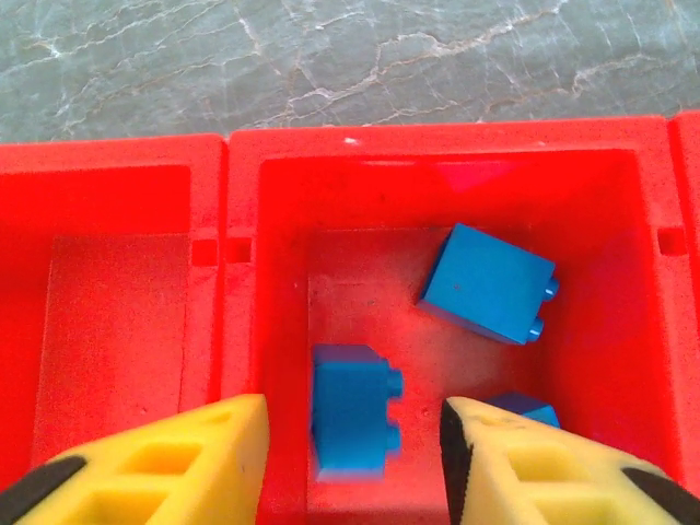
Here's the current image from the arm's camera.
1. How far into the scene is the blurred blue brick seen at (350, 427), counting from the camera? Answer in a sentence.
The blurred blue brick seen at (350, 427) appears at a camera distance of 13.1 cm.
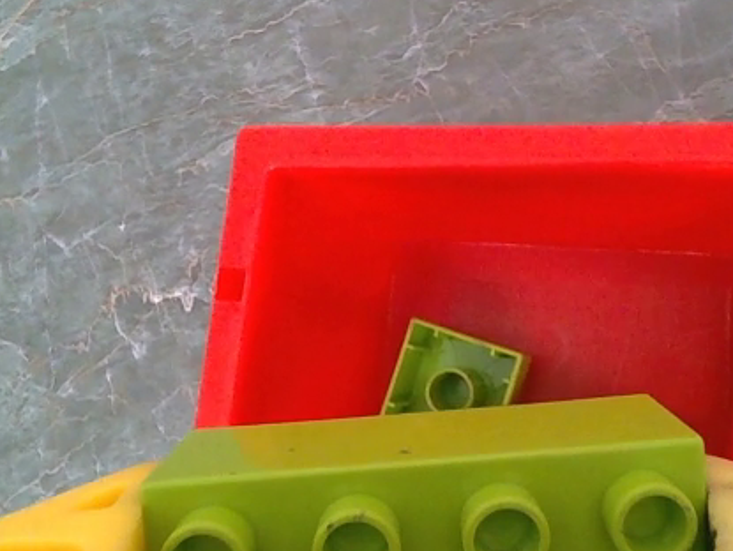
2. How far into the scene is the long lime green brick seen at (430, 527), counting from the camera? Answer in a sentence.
The long lime green brick seen at (430, 527) appears at a camera distance of 7.8 cm.
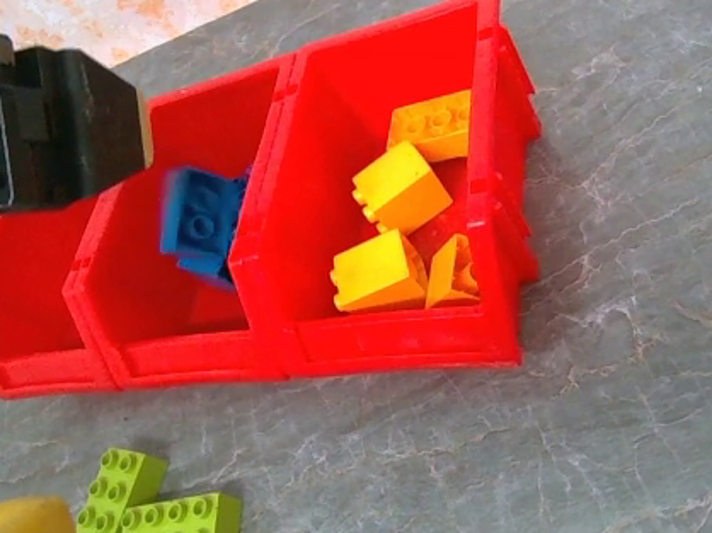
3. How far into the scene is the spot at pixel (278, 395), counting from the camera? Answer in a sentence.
The spot at pixel (278, 395) appears at a camera distance of 37.2 cm.
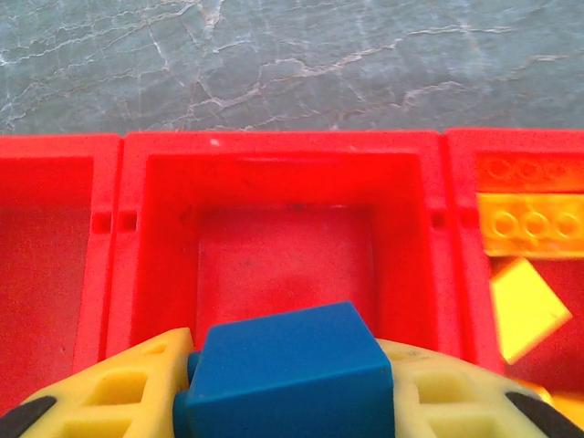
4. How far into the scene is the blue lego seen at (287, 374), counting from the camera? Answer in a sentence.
The blue lego seen at (287, 374) appears at a camera distance of 6.2 cm.
